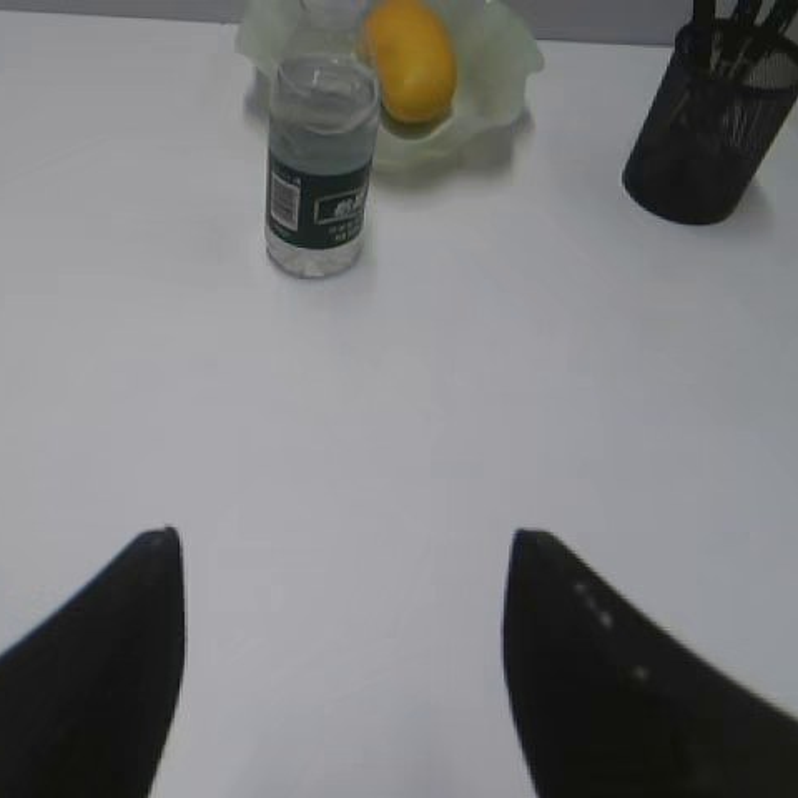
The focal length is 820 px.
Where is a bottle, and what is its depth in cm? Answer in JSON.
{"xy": [326, 90], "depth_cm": 39.9}
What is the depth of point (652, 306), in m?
0.493
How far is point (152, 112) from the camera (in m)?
0.577
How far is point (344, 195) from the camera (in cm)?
43.7
